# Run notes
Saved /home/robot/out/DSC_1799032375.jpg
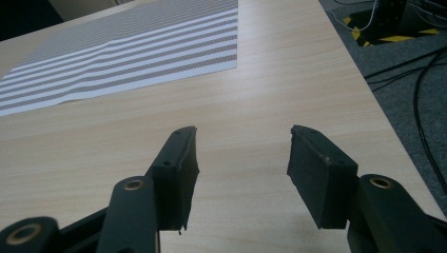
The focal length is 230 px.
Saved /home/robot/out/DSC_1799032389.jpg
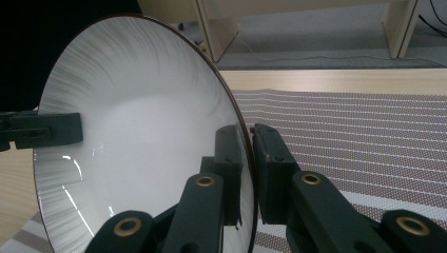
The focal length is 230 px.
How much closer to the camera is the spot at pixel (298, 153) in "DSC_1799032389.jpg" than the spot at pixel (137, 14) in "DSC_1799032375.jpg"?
19.1 centimetres
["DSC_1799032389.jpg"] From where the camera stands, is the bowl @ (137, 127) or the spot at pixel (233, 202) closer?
The spot at pixel (233, 202)
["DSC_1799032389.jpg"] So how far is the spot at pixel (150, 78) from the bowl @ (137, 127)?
3.9 centimetres
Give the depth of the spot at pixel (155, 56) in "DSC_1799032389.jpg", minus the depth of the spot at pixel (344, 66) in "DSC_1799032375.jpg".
-6.4 centimetres
